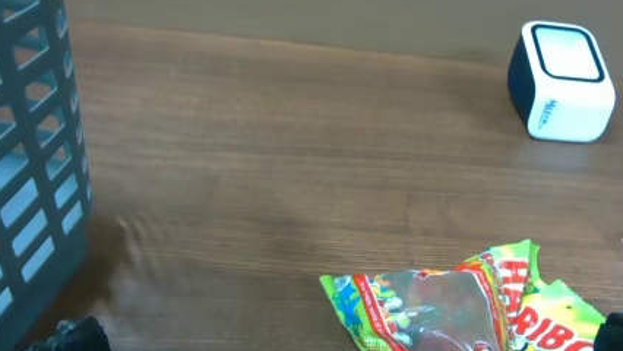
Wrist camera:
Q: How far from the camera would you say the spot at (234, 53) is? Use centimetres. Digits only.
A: 59.7
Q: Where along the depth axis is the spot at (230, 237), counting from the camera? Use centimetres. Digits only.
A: 36.7
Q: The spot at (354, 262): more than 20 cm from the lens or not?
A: yep
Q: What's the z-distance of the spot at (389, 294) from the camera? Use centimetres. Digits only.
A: 29.1
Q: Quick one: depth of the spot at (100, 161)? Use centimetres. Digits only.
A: 42.7
